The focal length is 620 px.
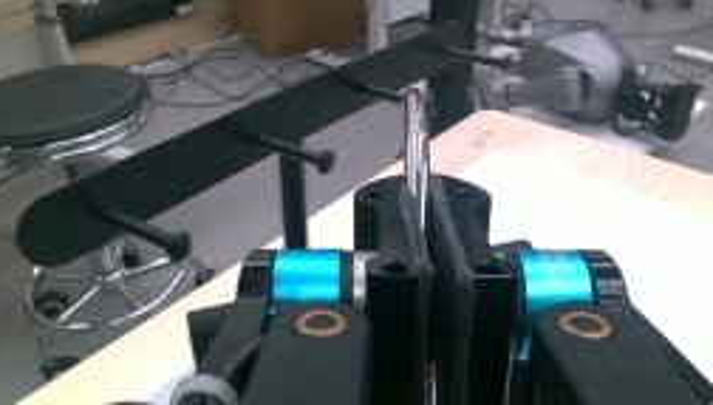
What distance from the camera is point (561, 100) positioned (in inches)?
73.59

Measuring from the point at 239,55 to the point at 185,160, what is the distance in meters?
2.547

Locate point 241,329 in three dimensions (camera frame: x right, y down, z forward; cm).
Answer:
(-1.5, 1.7, 8.1)

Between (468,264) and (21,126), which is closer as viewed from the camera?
(468,264)

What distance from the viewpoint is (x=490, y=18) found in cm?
265.2

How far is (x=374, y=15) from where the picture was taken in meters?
2.181

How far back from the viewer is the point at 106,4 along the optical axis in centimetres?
243.3

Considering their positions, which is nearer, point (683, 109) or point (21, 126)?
point (21, 126)

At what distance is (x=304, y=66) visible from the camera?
2.514m

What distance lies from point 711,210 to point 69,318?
1.177 metres

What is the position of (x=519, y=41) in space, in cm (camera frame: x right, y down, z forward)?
(66.0, -65.2, 250.1)

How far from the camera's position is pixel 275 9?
248.8cm

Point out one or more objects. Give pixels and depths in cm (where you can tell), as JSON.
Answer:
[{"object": "rack", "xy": [230, 151], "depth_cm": 23.4}, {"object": "metal key ring", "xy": [414, 145]}]

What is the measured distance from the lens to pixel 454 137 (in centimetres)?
66.3

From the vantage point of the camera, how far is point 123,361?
0.407 metres

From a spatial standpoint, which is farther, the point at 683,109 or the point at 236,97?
the point at 236,97

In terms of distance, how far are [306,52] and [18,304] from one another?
1.643 meters

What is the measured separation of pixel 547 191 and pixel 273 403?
20.28 inches
